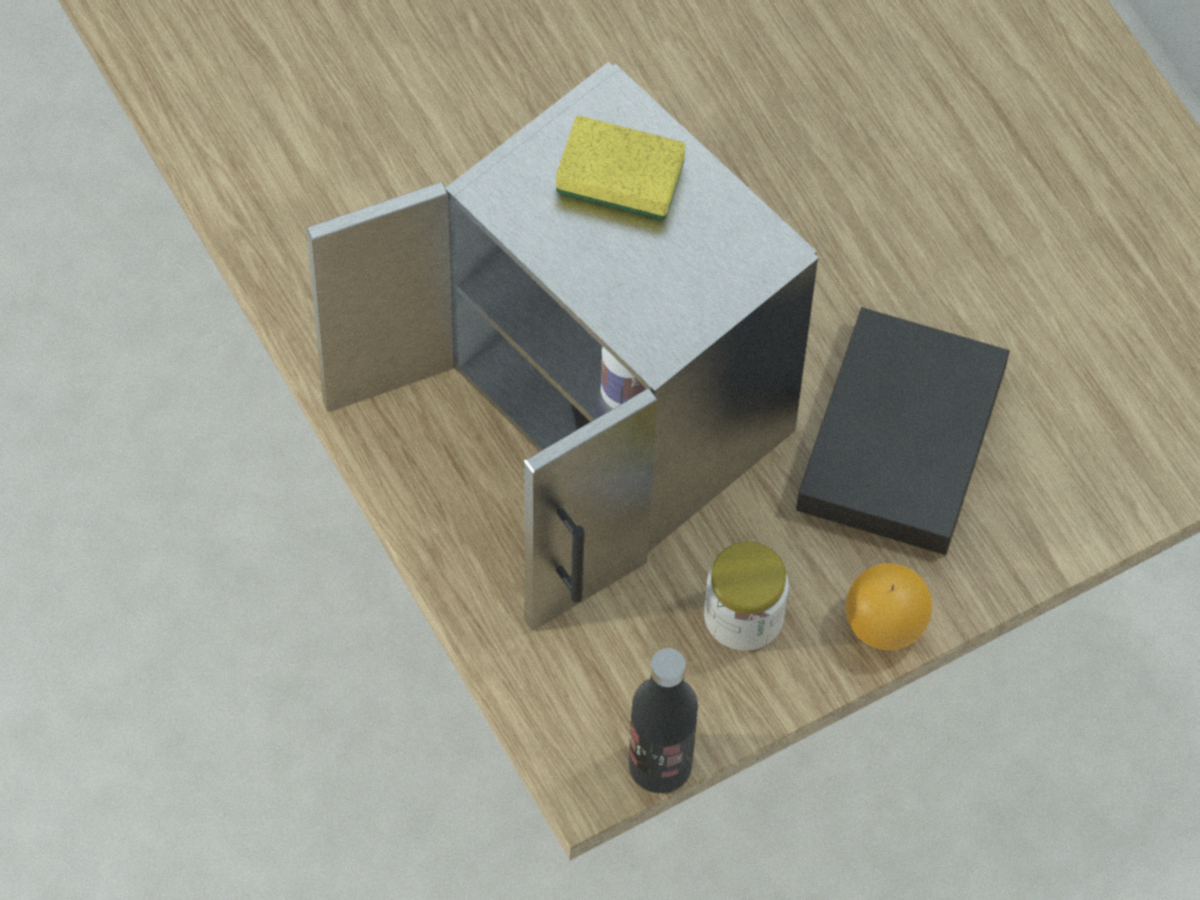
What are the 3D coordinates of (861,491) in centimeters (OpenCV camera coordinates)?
(25.0, 4.0, 389.2)

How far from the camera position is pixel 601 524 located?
3.749 meters

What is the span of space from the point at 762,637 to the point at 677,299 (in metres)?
0.376

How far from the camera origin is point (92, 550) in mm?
4921

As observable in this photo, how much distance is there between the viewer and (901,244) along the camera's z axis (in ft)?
13.321

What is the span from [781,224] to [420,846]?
4.344 ft

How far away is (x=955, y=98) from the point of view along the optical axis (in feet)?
13.576

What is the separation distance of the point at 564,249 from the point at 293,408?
1.403 metres

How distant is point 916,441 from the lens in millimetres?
3917

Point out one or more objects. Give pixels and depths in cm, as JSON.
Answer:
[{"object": "sponge", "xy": [620, 167], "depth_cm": 366.3}, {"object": "jar", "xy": [746, 596], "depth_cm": 378.0}]

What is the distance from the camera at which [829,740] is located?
4826 mm

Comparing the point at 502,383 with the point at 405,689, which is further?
the point at 405,689

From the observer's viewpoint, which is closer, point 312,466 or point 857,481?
point 857,481

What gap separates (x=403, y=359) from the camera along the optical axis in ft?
12.886

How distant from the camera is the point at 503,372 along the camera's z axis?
3974mm

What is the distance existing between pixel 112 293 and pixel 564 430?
1283 millimetres

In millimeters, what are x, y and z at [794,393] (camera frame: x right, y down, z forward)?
(185, -54, 3882)

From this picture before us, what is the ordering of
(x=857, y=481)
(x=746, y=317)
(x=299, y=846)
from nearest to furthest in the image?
(x=746, y=317) → (x=857, y=481) → (x=299, y=846)
